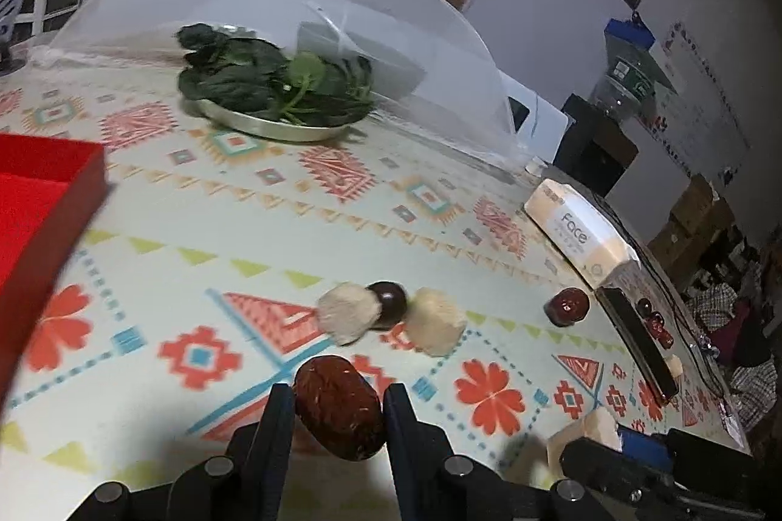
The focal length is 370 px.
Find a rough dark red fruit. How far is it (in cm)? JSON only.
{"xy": [338, 406], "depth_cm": 11.1}
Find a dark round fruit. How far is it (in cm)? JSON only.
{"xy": [392, 296], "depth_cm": 19.4}
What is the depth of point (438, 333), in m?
0.199
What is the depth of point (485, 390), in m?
0.207
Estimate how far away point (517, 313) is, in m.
0.274
